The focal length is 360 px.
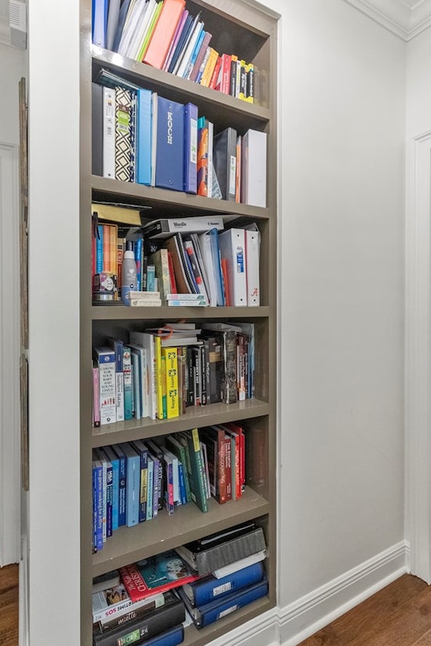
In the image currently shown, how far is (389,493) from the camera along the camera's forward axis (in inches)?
67.8

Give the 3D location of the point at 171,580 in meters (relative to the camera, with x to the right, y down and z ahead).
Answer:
(-0.15, 0.87, 1.22)

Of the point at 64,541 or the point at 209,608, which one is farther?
the point at 209,608

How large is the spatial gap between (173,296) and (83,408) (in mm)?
433

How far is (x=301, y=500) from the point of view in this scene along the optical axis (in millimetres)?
1408

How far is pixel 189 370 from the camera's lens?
1.29 m

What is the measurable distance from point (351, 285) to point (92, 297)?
1.06 m

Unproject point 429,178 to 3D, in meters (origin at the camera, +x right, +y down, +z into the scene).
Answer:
(0.99, -0.67, 1.64)

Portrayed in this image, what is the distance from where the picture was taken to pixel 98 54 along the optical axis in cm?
99

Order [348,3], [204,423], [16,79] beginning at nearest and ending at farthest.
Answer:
[204,423] → [348,3] → [16,79]

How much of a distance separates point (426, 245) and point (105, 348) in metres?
1.50

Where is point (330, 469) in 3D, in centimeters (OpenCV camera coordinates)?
(47, 60, 149)

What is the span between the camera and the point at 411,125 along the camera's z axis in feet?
5.54

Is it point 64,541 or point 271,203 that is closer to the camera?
point 64,541

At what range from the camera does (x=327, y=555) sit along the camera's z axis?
1.49 metres

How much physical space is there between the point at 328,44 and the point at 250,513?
1.84 metres

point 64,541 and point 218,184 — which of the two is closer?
point 64,541

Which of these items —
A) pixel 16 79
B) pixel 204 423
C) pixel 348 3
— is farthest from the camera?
pixel 16 79

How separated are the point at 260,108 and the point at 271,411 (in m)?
1.11

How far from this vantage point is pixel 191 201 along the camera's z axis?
117 centimetres

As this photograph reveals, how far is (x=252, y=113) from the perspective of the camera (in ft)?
4.18

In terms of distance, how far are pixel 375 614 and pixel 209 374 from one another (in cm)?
126

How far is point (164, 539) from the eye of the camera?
1127 mm
